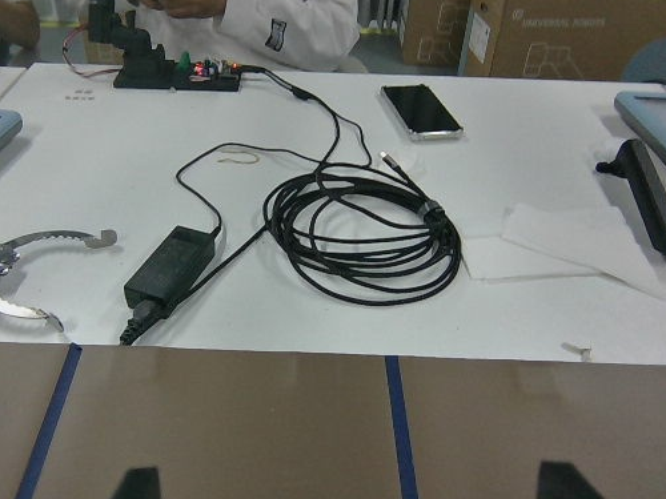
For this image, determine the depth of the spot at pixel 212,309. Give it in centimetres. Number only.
60
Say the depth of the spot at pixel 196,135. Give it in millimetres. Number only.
856
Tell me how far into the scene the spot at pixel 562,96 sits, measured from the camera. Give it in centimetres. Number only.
101
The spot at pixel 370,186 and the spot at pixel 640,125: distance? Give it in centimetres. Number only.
42
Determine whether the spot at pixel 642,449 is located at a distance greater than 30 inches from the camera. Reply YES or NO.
NO
